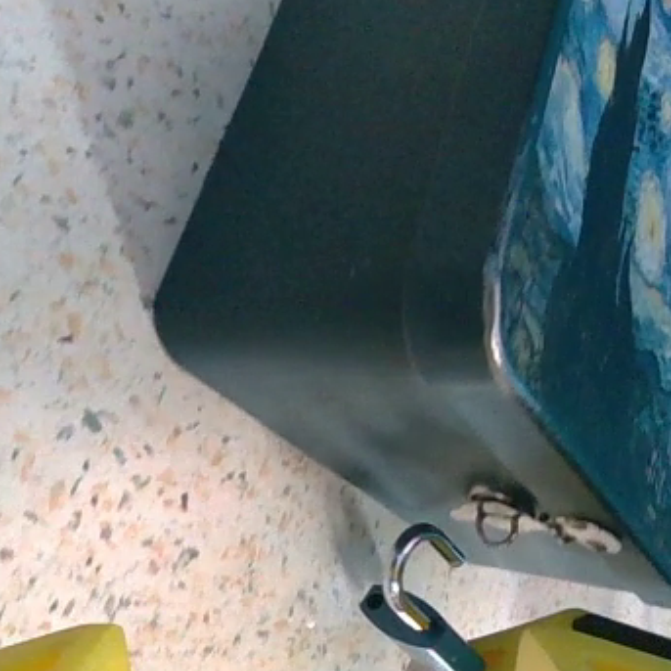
- The padlock located at (400, 613): left or right of the hand?
- Right.
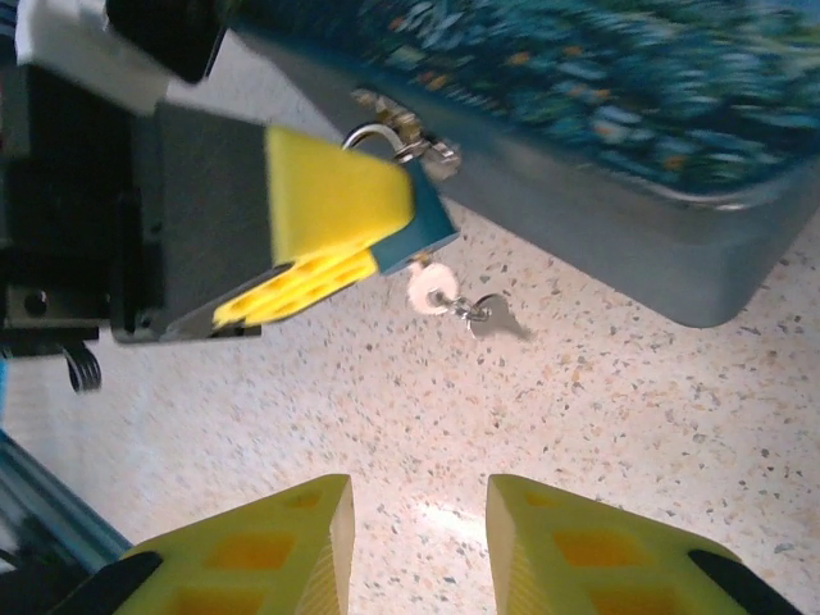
- The key located at (500, 320): left or right of the hand?
- Right.
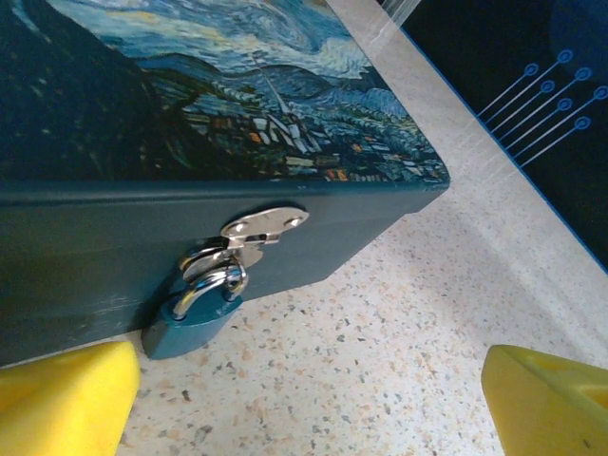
- The small bluish padlock located at (191, 318): left or right of the hand?
- Left.
